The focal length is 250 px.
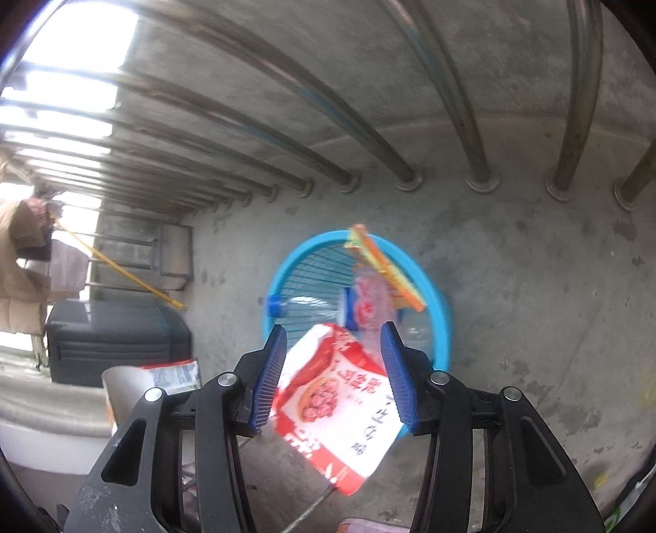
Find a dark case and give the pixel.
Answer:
(115,340)

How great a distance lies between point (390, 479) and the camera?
39.9cm

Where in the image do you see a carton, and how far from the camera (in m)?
(172, 375), 0.865 m

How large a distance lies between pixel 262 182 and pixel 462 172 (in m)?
0.540

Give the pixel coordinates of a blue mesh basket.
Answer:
(443, 304)

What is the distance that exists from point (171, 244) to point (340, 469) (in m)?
1.208

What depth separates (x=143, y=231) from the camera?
4.023 feet

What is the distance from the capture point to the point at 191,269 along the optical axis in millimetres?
1085

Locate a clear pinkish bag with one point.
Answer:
[371, 304]

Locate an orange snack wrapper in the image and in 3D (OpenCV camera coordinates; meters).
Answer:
[386, 263], at (0.044, -0.005, 0.223)

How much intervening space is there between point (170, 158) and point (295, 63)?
1.435ft

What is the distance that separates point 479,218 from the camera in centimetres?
36.7

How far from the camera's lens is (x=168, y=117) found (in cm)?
46.4

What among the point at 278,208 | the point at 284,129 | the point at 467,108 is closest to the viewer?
the point at 467,108

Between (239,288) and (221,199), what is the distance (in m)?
0.355

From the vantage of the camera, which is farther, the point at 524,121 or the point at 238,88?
the point at 238,88

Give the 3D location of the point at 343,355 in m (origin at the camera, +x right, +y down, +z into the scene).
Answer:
(0.010, 0.113, 0.318)

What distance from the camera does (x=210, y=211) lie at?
3.343ft

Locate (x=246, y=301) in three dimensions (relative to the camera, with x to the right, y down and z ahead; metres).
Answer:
(-0.277, 0.103, 0.750)

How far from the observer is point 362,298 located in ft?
0.918

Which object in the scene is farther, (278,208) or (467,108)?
(278,208)

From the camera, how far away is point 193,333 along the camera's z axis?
1.036 metres

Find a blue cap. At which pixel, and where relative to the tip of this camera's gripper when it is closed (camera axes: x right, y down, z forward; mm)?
(275, 306), offset (-80, 12, 192)
